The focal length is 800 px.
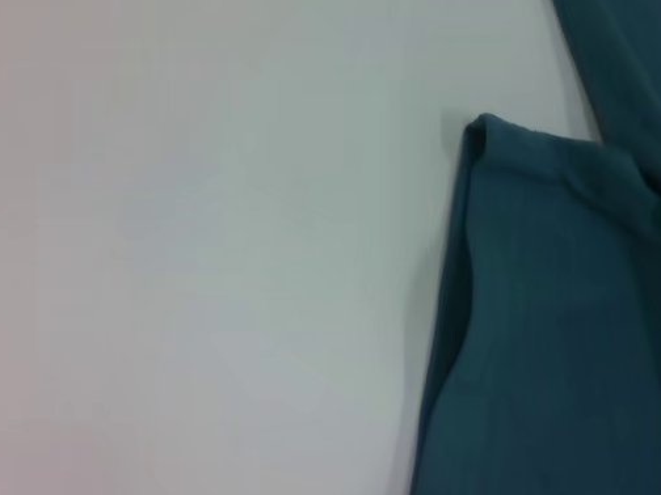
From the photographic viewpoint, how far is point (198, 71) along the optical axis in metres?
0.262

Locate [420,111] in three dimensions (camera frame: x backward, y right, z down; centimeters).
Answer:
(-28.7, 3.2, -4.9)

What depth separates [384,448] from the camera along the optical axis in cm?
22.3

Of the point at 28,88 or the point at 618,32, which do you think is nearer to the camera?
the point at 28,88

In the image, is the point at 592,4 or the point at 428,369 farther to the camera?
the point at 592,4

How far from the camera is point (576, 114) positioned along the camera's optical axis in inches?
12.37

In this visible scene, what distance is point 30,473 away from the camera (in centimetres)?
19.0

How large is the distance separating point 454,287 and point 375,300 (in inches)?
1.14

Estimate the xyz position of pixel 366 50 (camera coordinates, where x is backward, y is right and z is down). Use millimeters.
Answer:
(-292, 13, -73)

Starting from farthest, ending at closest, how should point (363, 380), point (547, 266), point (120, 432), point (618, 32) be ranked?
1. point (618, 32)
2. point (547, 266)
3. point (363, 380)
4. point (120, 432)

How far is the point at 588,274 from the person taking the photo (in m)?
0.275

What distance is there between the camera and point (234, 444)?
209 mm

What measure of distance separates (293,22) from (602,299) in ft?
0.477

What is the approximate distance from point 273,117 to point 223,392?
9.6 centimetres

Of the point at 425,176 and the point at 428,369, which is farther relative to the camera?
the point at 425,176

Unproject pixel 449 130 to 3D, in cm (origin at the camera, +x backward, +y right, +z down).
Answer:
(-28.8, 4.3, -4.2)

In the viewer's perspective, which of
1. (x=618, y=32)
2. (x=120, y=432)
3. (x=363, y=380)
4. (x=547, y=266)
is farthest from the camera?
(x=618, y=32)

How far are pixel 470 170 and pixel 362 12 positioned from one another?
0.075 meters

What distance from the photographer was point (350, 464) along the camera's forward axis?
0.217m

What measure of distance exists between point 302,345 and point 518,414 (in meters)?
0.069

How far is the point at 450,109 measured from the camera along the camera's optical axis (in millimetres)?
293

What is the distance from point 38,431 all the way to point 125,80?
112mm

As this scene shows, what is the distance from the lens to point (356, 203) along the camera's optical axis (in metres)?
0.258
